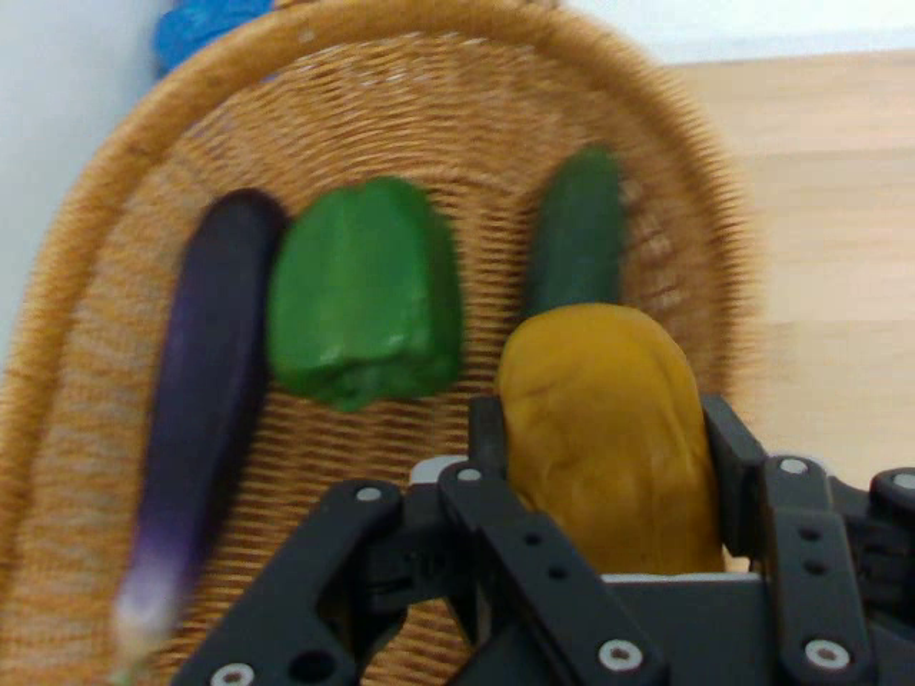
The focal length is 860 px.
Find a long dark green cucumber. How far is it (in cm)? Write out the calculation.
Location: (578, 227)
Endpoints: (535, 227), (623, 238)
Size in the image = sqrt((623 - 535)^2 + (238 - 227)^2) = 89 px
Real size ≈ 3.3 cm
Distance from the camera = focal length * real size / size in the image = 860 * 3.3 / 89 = 31.9 cm
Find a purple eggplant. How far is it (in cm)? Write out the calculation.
Location: (206, 400)
Endpoints: (157, 651), (249, 190)
Size in the image = sqrt((249 - 157)^2 + (651 - 190)^2) = 470 px
Real size ≈ 18.0 cm
Distance from the camera = focal length * real size / size in the image = 860 * 18.0 / 470 = 32.9 cm
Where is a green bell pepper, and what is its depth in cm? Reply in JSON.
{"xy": [363, 295], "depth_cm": 30.0}
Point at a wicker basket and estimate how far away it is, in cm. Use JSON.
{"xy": [116, 186], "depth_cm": 33.7}
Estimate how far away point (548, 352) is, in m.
0.184
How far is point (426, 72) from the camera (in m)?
0.343
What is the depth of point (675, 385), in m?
0.179
